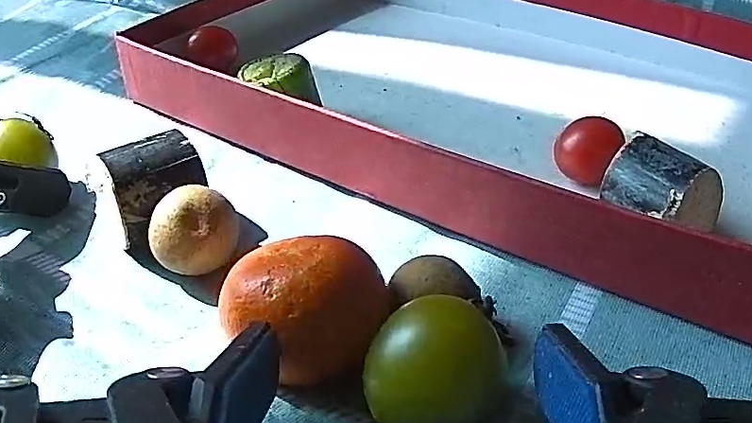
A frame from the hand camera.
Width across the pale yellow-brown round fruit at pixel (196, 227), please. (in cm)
2.9 cm
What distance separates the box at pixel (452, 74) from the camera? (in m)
0.346 m
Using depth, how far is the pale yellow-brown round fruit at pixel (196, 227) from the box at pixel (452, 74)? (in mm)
172 mm
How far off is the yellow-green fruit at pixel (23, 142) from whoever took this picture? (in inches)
9.7 in
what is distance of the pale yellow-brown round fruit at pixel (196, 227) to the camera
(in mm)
213 mm
